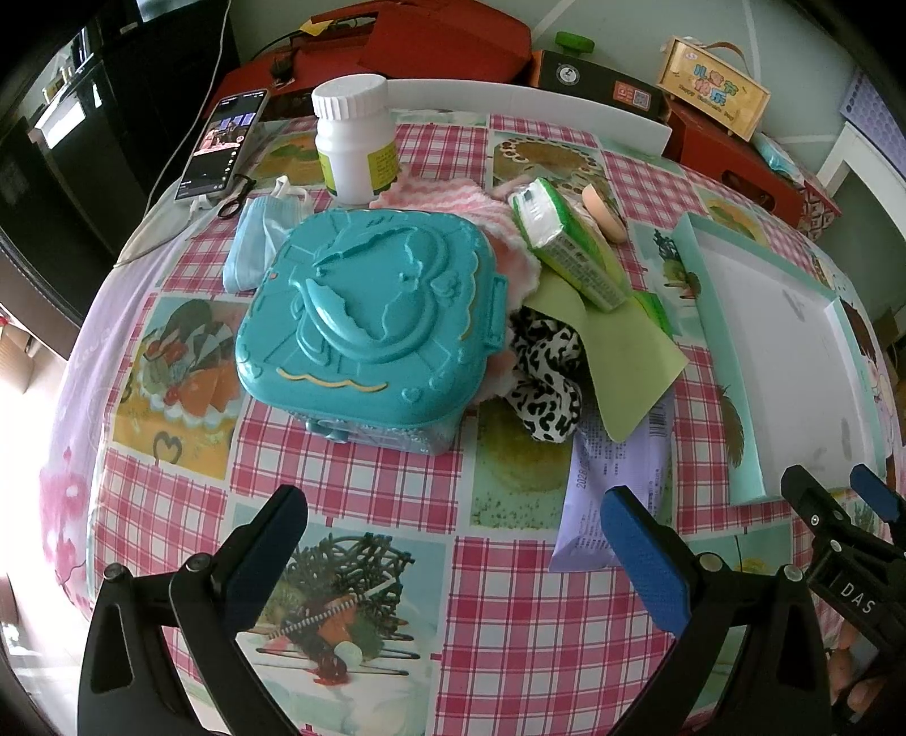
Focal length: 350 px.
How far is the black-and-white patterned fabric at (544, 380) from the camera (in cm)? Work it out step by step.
Actual span ≈ 5.0 cm
Edges: (540, 440), (550, 319)
Span in pixels = sqrt((550 - 540)^2 + (440 - 319)^2) = 121 px
Depth = focal length * actual span / span in pixels = 350 * 5.0 / 121 = 14.5 cm
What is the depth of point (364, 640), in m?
0.128
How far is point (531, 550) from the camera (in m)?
0.149
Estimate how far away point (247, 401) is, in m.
0.172
